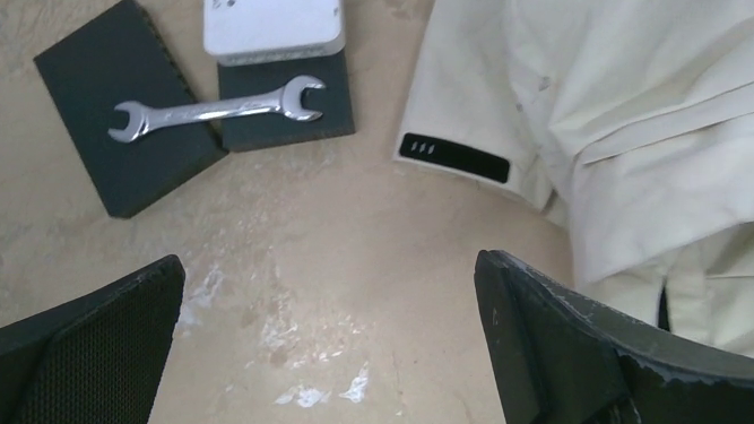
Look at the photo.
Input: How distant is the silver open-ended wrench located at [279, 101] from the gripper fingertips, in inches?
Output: 9.3
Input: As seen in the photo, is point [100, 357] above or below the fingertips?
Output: below
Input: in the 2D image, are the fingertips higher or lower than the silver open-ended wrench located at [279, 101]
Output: lower
